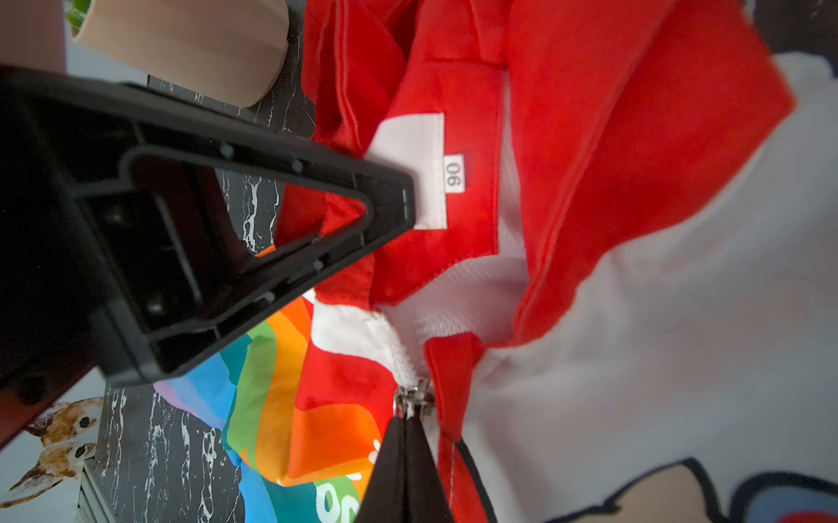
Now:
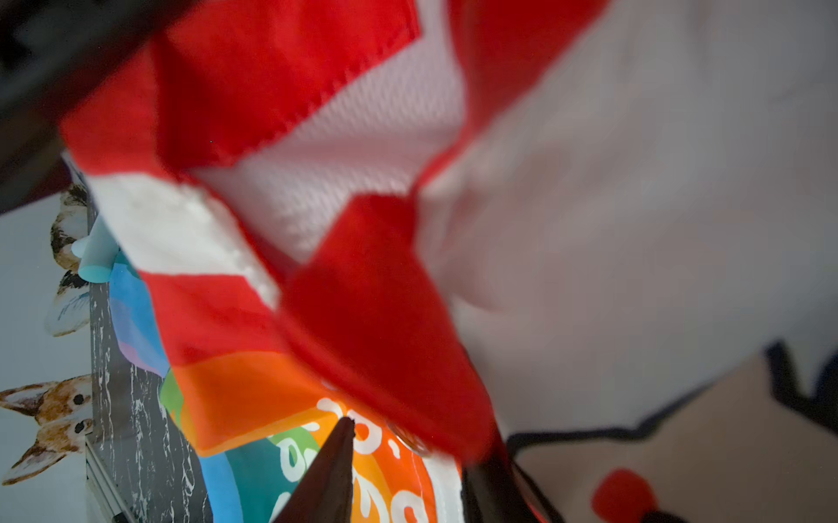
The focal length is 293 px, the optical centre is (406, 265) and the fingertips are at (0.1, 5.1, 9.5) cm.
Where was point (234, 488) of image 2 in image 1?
[274, 521]
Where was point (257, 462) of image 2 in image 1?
[295, 504]
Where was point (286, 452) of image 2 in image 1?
[321, 497]
